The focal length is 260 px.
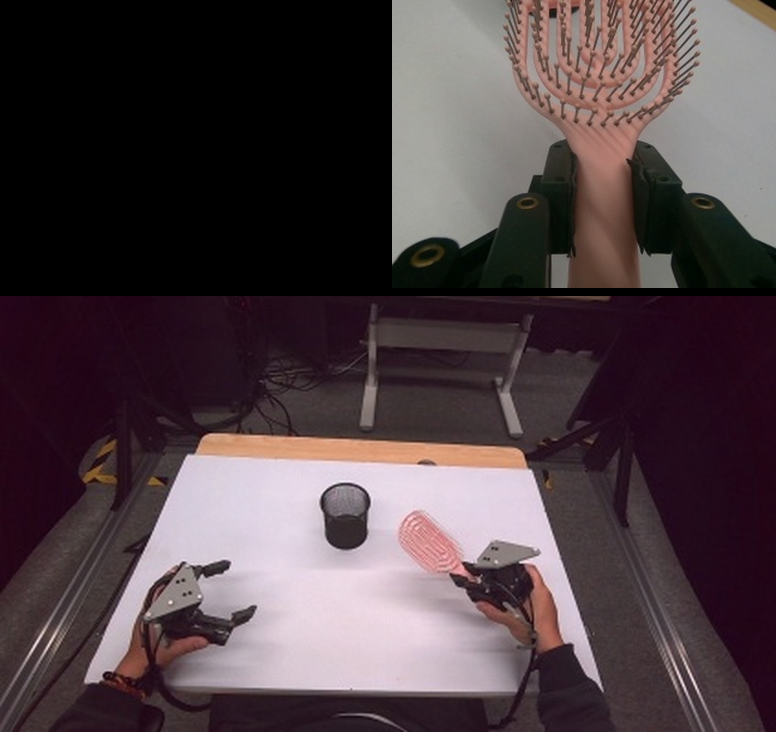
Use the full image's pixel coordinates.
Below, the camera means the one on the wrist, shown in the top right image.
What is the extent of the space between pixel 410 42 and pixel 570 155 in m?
0.196

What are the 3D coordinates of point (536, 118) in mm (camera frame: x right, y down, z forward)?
(-34, -19, 189)

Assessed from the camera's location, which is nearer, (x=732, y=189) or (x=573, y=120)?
(x=573, y=120)

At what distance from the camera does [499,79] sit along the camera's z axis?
0.202 meters

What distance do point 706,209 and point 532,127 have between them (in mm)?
138

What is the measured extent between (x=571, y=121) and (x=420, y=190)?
0.371ft

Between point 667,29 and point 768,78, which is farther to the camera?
point 768,78

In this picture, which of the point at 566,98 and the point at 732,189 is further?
the point at 732,189

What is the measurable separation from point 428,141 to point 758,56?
0.318 m

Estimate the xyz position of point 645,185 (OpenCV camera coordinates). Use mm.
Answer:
(18, 12, 77)

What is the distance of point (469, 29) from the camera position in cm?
22.5

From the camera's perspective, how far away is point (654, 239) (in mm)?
77

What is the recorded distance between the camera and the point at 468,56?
0.683ft

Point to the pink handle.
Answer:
(601,198)

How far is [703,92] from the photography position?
0.234 metres

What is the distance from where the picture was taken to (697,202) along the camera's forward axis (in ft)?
0.235

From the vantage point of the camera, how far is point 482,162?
0.539 feet

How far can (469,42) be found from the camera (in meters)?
0.217
